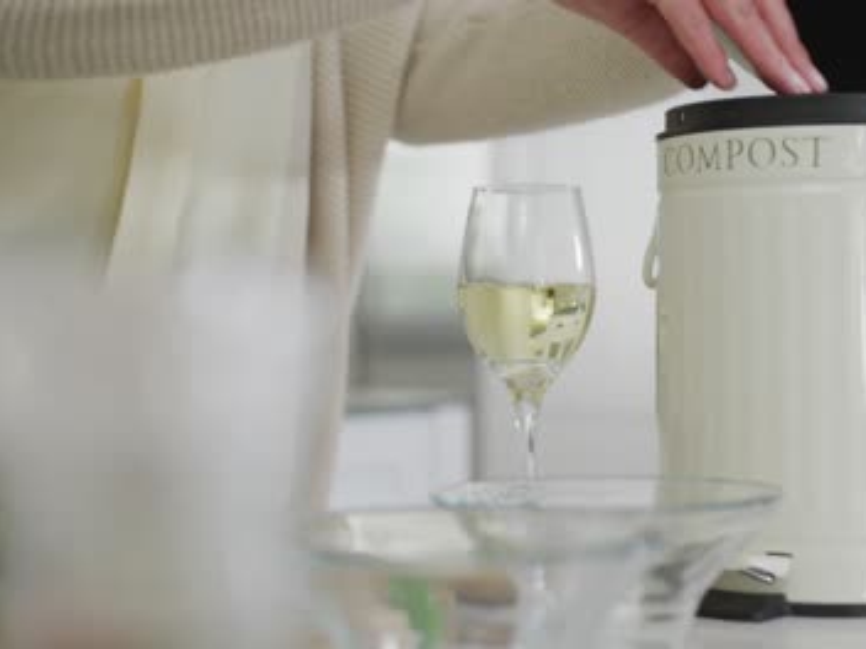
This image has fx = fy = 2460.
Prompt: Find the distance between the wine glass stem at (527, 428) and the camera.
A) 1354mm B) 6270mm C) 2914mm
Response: A)

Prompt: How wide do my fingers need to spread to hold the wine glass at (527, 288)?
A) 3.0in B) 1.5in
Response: A)

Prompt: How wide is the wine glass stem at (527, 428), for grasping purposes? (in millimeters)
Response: 10mm

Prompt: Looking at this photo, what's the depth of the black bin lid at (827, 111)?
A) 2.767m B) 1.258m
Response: B)

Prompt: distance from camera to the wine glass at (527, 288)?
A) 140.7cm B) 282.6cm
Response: A)

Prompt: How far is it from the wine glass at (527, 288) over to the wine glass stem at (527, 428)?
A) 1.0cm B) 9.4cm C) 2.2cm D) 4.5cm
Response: B)

